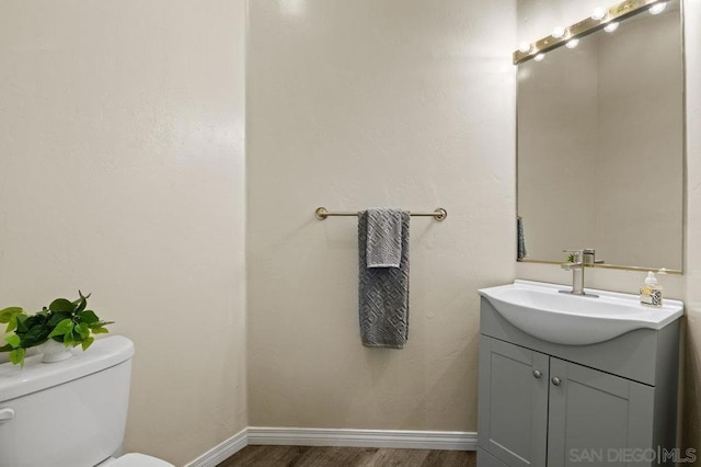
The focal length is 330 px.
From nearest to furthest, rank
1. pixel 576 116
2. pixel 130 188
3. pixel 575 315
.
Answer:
1. pixel 575 315
2. pixel 130 188
3. pixel 576 116

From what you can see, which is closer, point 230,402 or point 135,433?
point 135,433

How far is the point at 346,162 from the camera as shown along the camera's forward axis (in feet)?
5.75

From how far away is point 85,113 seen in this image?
1159 mm

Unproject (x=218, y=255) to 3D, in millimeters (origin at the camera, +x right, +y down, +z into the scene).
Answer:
(-648, 110, 1626)

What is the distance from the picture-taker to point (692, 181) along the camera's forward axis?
1181 millimetres

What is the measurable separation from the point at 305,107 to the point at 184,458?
1759 mm

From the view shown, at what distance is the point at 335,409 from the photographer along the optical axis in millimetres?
1762

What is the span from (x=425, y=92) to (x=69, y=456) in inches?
77.1

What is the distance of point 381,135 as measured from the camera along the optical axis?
1740 millimetres

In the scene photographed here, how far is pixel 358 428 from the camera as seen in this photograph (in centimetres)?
175

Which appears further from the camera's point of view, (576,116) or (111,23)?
(576,116)

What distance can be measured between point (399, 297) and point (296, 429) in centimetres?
91

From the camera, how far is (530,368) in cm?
128

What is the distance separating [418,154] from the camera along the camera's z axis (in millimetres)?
1723

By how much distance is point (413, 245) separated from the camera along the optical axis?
68.1 inches

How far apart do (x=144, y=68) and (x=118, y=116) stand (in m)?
0.24

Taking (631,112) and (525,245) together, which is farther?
(525,245)

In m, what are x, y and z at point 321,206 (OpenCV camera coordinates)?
(-0.15, -0.14, 1.76)

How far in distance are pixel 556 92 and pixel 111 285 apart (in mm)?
2109

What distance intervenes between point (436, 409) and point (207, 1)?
233cm

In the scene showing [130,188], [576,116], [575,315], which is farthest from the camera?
[576,116]

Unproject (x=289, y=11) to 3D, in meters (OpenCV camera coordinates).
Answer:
(-0.32, -1.18, 1.76)
